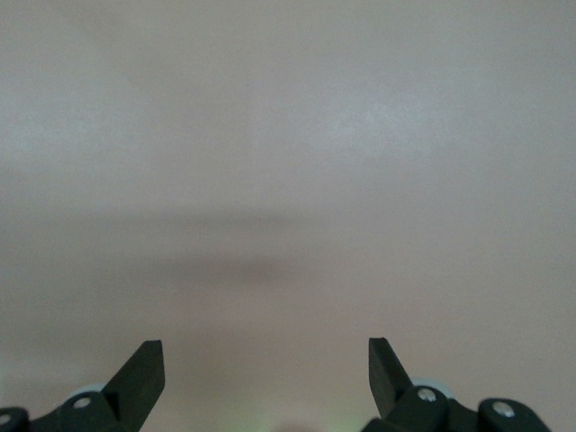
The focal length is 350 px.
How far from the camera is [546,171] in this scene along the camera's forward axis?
0.582 metres

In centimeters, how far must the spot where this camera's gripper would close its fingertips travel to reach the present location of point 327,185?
46.8

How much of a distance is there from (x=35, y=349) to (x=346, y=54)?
816mm

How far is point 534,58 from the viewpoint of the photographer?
556 mm

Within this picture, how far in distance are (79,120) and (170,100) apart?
0.172 meters

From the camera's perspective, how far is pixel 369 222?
0.618m

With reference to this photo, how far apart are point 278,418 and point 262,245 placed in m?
0.352

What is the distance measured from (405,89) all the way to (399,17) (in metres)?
0.114

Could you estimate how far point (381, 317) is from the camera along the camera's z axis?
0.644m

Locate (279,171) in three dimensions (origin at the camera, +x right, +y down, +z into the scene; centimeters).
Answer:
(-1.9, -8.1, 61.2)

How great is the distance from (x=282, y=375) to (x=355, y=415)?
0.162 metres

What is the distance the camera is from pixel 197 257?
645 millimetres

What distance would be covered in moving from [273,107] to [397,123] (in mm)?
213

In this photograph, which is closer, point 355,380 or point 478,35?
point 478,35

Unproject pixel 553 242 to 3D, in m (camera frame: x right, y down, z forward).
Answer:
(0.458, 0.044, 0.599)

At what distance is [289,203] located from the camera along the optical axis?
62.0 cm

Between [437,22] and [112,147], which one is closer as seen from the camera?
[437,22]

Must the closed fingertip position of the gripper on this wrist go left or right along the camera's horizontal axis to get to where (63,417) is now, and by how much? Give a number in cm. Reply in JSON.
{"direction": "left", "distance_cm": 5.5}

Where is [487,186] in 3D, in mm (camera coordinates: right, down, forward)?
(338, -53, 594)

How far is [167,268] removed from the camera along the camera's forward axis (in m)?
0.652

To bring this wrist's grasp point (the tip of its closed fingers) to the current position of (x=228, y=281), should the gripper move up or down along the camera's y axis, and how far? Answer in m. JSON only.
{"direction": "down", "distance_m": 0.059}

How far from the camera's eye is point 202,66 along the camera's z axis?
0.592 m

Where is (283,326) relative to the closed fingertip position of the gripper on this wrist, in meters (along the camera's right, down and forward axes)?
(-0.001, 0.146, 0.493)

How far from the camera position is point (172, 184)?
2.054 ft
